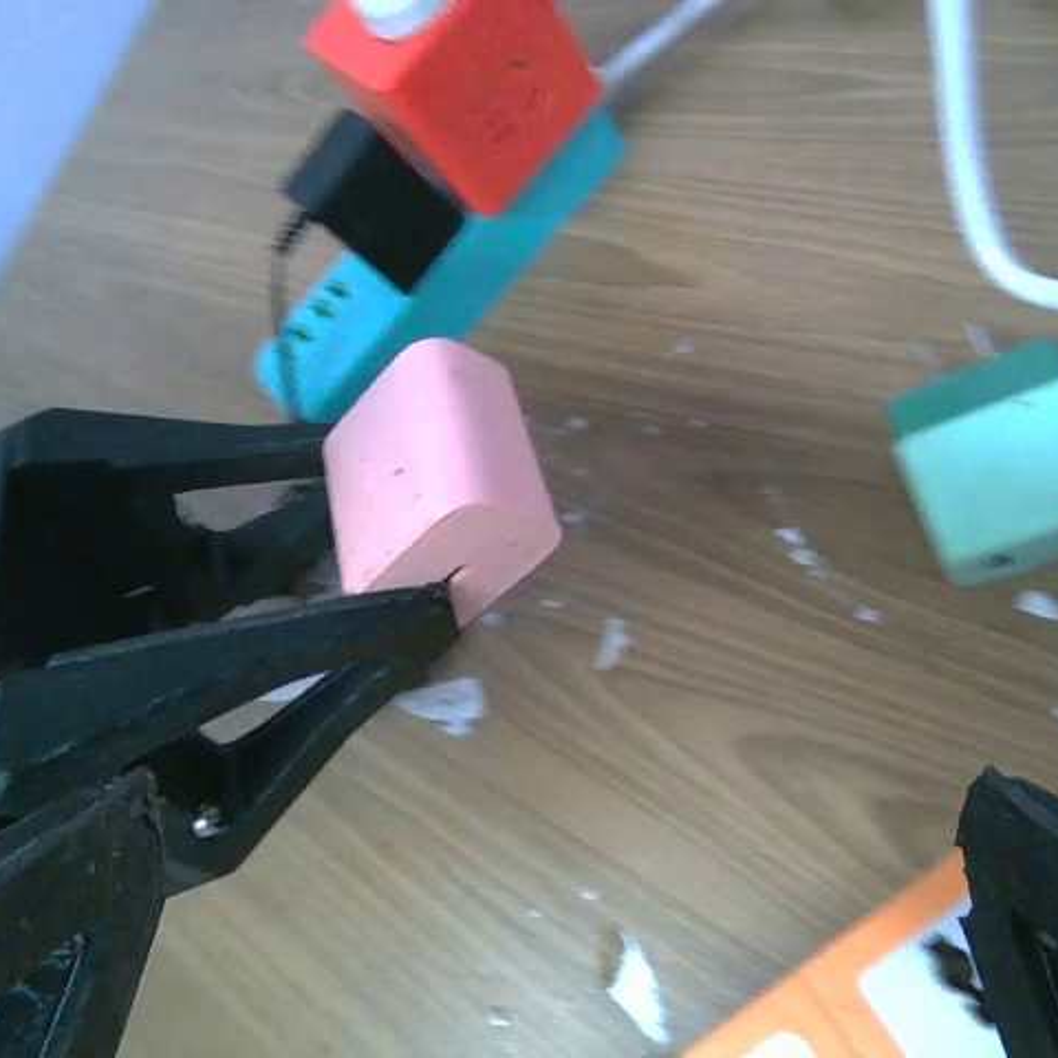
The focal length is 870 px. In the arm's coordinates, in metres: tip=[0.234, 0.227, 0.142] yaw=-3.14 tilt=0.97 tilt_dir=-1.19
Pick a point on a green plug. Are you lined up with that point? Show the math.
Green plug: pixel (1010, 461)
Spot straight below the gripper: (830, 869)
Offset right in the image ≈ 0.056 m
Offset up in the image ≈ 0.080 m
Image right, in the arm's axes = (cos(yaw), sin(yaw)) = (cos(-3.14), sin(-3.14)) = (-1.000, -0.002)
Image up, in the arm's axes = (-sin(yaw), cos(yaw)) = (0.002, -1.000)
Move = offset right × image right + offset up × image up = 0.056 × (-1.000, -0.002) + 0.080 × (0.002, -1.000) = (-0.056, -0.080) m
Target = tip + move = (0.234, 0.227) + (-0.056, -0.080) = (0.178, 0.147) m
Distance to move = √((-0.056)² + (-0.080)²) = 0.098 m
Lined up (within 0.02 m)? 0.098 ≥ 0.02, so no
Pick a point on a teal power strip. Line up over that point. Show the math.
Teal power strip: pixel (355, 320)
Spot straight below the gripper: (830, 869)
Offset right in the image ≈ -0.137 m
Offset up in the image ≈ 0.187 m
Image right, in the arm's axes = (cos(yaw), sin(yaw)) = (cos(-3.14), sin(-3.14)) = (-1.000, -0.002)
Image up, in the arm's axes = (-sin(yaw), cos(yaw)) = (0.002, -1.000)
Move = offset right × image right + offset up × image up = -0.137 × (-1.000, -0.002) + 0.187 × (0.002, -1.000) = (0.137, -0.187) m
Target = tip + move = (0.234, 0.227) + (0.137, -0.187) = (0.371, 0.040) m
Distance to move = √(0.137² + (-0.187)²) = 0.232 m
Lined up before the move (within 0.02 m)? 0.232 ≥ 0.02, so no
